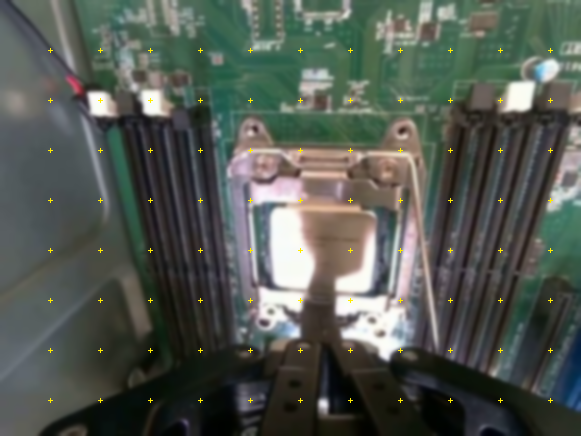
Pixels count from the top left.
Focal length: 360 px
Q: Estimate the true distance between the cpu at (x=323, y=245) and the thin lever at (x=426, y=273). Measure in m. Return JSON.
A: {"result_m": 0.044}
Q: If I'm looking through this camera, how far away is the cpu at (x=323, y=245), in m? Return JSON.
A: {"result_m": 0.147}
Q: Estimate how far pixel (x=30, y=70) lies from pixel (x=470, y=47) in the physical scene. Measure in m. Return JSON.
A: {"result_m": 0.144}
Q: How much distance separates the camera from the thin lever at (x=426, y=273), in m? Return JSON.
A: {"result_m": 0.146}
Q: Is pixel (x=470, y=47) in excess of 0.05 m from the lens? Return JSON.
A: {"result": true}
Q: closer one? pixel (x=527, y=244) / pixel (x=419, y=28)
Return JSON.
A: {"result": "pixel (x=419, y=28)"}
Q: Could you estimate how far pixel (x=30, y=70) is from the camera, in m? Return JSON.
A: {"result_m": 0.115}
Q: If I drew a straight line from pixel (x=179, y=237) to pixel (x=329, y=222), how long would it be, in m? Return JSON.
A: {"result_m": 0.070}
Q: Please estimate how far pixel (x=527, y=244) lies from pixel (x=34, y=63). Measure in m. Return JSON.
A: {"result_m": 0.189}
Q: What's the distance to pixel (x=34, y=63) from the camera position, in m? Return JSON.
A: {"result_m": 0.116}
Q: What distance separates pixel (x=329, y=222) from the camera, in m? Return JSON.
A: {"result_m": 0.142}
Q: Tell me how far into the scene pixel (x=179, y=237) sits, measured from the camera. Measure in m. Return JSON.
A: {"result_m": 0.164}
